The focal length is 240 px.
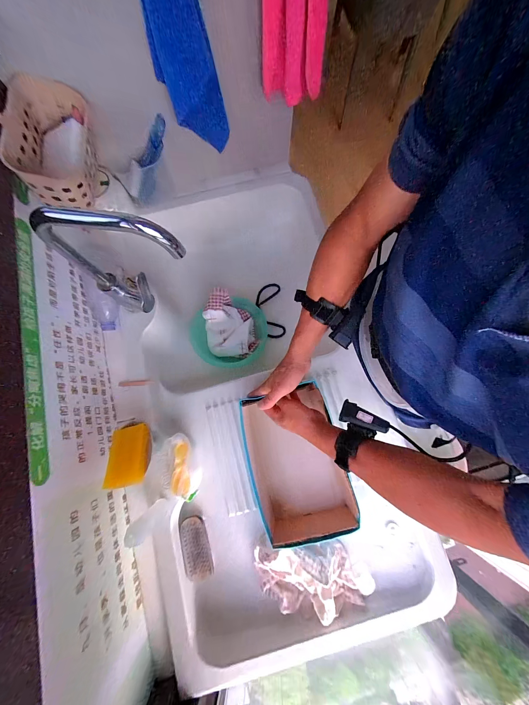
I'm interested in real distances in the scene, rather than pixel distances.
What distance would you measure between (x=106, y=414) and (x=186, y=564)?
1.203 ft

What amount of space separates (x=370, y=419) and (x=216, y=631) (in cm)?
54.1

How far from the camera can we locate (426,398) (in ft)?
0.924

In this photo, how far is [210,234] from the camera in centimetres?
72.4

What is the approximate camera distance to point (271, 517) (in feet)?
1.722

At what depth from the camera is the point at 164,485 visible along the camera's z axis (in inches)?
20.67

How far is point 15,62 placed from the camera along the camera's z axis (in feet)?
1.337

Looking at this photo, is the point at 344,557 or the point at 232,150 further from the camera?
the point at 232,150

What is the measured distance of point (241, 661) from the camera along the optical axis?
456 millimetres

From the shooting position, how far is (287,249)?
31.87 inches

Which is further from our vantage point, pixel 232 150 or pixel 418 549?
pixel 232 150

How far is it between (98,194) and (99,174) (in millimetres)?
42

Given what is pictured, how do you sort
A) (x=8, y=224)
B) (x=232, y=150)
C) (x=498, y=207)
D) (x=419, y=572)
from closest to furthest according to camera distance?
(x=498, y=207), (x=8, y=224), (x=419, y=572), (x=232, y=150)

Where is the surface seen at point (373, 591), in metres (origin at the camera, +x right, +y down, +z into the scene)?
(0.223, 0.489, 0.492)

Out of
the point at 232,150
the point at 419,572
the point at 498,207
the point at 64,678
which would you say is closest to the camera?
the point at 498,207

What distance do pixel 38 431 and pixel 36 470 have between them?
5.6cm

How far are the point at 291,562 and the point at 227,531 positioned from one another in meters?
0.152

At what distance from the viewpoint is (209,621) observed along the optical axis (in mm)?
497

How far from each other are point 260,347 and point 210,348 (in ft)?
0.503

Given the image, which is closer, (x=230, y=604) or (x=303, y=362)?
(x=303, y=362)

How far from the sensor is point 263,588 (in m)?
0.508

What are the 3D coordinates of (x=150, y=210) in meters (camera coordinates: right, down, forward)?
(-0.320, -0.396, 0.671)

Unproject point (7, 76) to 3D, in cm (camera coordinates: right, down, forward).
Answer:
(-45.0, -48.3, 42.1)
